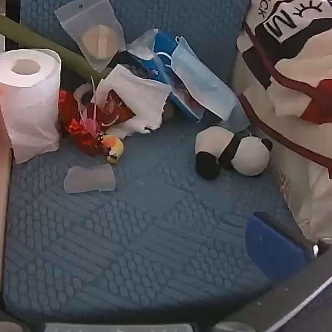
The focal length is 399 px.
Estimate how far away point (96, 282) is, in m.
0.392
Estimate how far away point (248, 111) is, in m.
0.599
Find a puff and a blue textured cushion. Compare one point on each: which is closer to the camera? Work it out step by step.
Puff: at (101, 45), depth ≈ 56.4 cm
Blue textured cushion: at (142, 204), depth ≈ 48.1 cm
Depths: 48.1 < 56.4
Closer: blue textured cushion
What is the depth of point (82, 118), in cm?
55.7
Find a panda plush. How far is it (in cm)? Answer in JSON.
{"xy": [234, 154], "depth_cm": 51.9}
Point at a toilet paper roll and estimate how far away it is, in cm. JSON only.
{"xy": [24, 88], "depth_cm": 45.4}
